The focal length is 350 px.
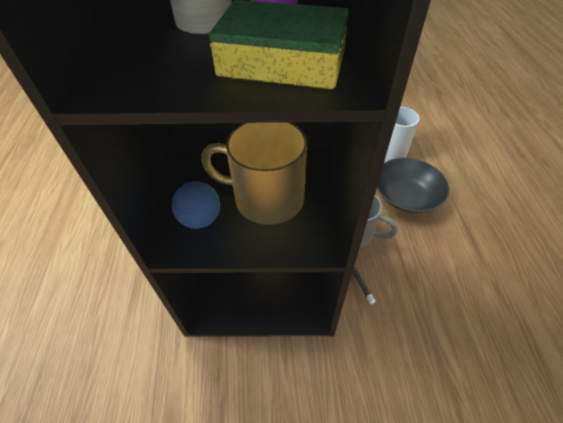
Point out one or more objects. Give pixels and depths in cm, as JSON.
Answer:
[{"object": "mug", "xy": [260, 186], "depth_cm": 37.2}, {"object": "ball", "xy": [195, 204], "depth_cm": 38.3}, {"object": "sponge", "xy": [280, 43], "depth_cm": 22.6}, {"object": "bowl", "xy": [412, 185], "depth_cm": 74.1}]

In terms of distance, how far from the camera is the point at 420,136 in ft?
2.771

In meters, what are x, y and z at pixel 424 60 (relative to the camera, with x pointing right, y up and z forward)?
(0.427, 0.451, 1.061)

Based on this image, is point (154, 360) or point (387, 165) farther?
point (387, 165)

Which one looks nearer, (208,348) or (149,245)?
(149,245)

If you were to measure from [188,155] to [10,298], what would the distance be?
16.08 inches

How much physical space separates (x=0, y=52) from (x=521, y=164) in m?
0.898

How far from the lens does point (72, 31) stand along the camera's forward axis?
253 mm

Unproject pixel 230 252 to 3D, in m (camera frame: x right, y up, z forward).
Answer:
(-0.058, -0.047, 0.400)

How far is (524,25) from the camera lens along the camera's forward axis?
1191 millimetres

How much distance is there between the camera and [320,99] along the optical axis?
0.237 m

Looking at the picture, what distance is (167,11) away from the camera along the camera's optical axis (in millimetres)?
328

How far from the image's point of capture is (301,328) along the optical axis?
1.804 ft

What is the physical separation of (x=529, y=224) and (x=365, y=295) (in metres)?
0.366

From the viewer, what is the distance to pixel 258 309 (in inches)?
22.47

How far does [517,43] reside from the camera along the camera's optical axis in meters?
1.116

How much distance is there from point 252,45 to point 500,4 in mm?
1494

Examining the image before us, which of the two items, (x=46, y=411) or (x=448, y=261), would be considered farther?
(x=448, y=261)
